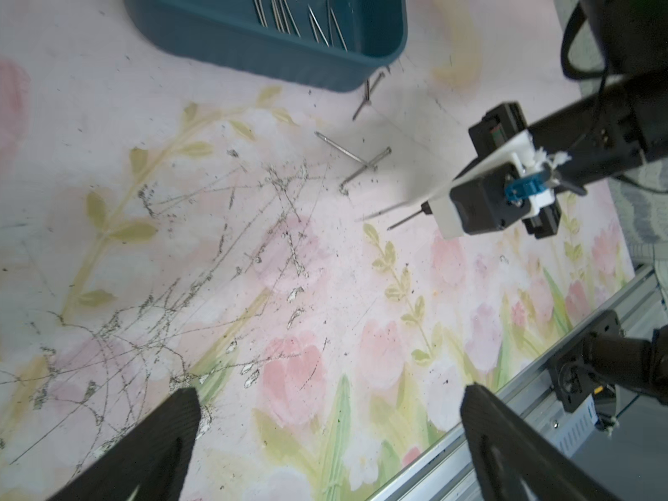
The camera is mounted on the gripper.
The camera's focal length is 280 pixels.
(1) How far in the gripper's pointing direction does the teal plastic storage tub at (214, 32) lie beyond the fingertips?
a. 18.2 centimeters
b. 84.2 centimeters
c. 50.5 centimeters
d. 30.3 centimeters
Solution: a
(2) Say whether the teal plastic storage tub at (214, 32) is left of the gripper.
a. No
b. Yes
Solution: b
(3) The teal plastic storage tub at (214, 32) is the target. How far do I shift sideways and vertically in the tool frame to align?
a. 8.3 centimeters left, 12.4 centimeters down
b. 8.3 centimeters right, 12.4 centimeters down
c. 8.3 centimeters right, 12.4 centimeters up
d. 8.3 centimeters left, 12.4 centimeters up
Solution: d
